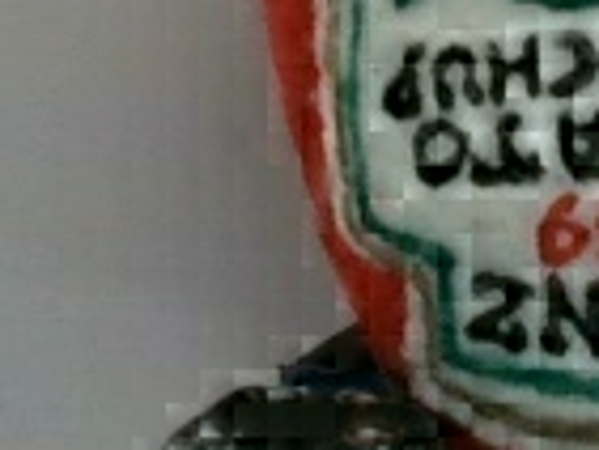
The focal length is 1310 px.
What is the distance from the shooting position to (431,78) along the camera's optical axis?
136 mm

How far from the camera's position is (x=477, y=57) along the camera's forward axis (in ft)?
0.442

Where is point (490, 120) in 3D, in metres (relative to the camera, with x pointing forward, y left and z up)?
(0.136, -0.020, 0.011)

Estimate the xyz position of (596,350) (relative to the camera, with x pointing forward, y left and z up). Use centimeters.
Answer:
(13.6, -3.1, -1.3)

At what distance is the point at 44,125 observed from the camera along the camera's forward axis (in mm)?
206

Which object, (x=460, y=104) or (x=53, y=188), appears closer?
(x=460, y=104)

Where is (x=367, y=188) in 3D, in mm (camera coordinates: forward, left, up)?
(140, -7, 4)

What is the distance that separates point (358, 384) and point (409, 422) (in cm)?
1.4

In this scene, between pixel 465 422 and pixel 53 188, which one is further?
pixel 53 188

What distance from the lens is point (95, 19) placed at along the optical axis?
202mm

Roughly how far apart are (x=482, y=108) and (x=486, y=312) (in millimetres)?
21

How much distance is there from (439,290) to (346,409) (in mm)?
16

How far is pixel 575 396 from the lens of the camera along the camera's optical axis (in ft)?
0.444

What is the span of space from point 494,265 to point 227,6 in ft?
0.262

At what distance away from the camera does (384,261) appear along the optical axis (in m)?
0.140

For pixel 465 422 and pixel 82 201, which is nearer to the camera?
pixel 465 422

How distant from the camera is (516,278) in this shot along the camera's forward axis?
0.449 ft

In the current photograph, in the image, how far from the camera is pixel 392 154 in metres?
0.139

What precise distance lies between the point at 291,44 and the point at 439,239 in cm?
2.6

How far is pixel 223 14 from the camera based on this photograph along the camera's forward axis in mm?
201
